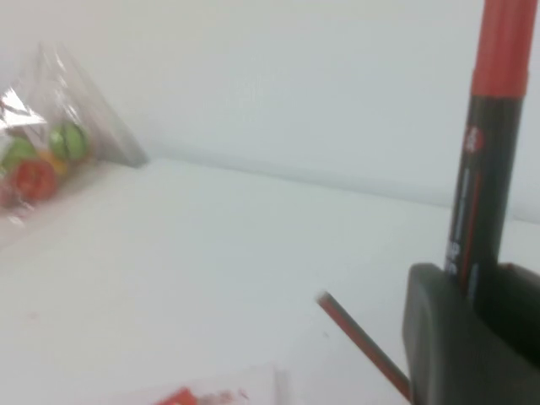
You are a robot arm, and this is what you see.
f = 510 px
the point at (436, 259) further than 20 cm from cam
Return a boolean.
True
Is the point at (100, 361) nearer the camera than the point at (326, 93) is? Return a boolean.
True
Quick one: the point at (343, 359) nearer the lens than the point at (47, 155)? Return a boolean.
True
